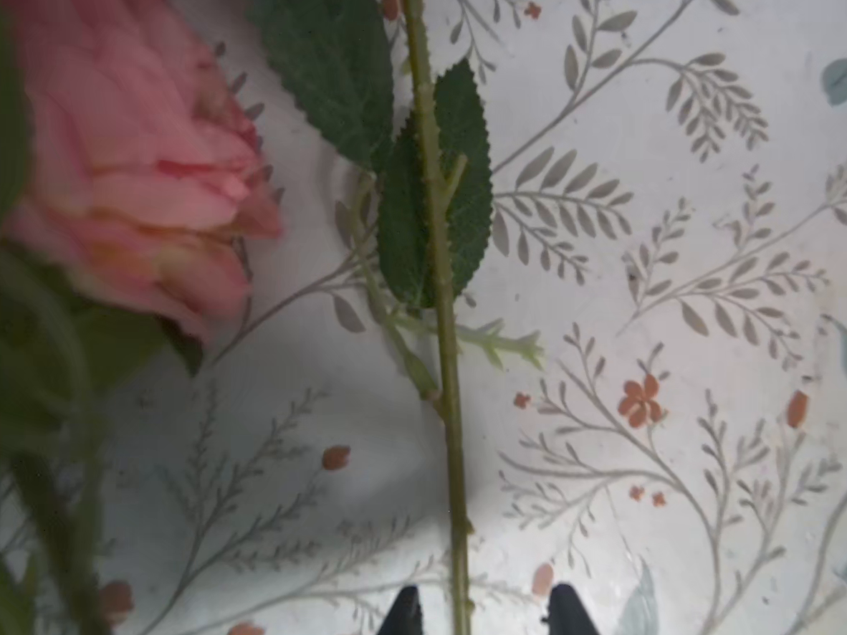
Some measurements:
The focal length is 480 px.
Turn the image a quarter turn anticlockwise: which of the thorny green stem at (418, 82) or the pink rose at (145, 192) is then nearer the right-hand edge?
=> the pink rose
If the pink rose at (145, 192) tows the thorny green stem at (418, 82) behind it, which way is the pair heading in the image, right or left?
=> left
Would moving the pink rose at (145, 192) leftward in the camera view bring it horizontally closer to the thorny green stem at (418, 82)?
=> no
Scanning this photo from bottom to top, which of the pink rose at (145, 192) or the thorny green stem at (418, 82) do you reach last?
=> the thorny green stem
